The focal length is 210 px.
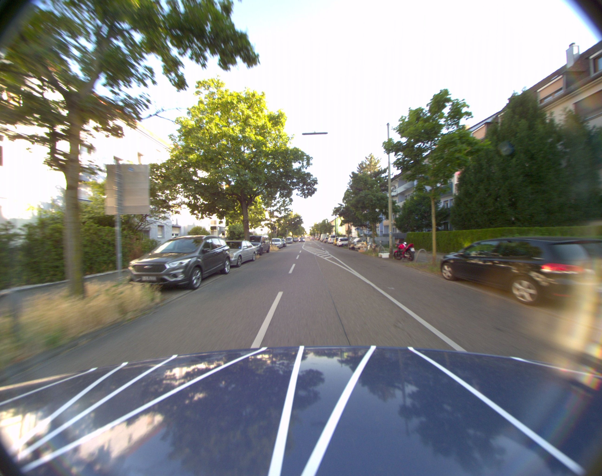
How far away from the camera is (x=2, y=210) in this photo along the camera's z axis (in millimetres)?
11319

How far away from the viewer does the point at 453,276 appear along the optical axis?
696 cm

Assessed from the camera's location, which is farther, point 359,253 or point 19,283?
point 359,253

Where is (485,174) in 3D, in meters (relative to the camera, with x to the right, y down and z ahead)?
(11.22, -4.01, 12.96)

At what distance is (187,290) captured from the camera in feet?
20.5

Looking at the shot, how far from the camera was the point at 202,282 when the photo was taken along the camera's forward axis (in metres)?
8.06

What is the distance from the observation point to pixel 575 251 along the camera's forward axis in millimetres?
4261

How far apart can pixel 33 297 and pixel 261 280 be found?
6.73 metres

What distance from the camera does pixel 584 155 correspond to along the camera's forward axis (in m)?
10.8

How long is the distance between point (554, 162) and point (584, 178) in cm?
199

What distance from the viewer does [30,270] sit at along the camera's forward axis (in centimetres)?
701

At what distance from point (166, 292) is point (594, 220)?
20.7 meters

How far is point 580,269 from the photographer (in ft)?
13.0

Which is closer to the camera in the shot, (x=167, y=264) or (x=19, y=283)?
(x=167, y=264)

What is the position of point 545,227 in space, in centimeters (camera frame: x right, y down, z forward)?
(1354, -74, 1179)

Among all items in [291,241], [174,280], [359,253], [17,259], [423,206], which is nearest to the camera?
[174,280]

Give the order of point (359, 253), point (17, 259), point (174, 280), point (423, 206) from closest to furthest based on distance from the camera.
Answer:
point (174, 280)
point (17, 259)
point (359, 253)
point (423, 206)

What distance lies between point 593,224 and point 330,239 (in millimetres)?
36452

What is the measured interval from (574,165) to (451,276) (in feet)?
37.0

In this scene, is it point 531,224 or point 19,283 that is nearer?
point 19,283

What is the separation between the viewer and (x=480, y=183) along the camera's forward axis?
13.4 meters

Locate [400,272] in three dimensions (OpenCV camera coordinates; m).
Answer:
(4.48, 1.47, 9.63)

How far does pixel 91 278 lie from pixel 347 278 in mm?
10581
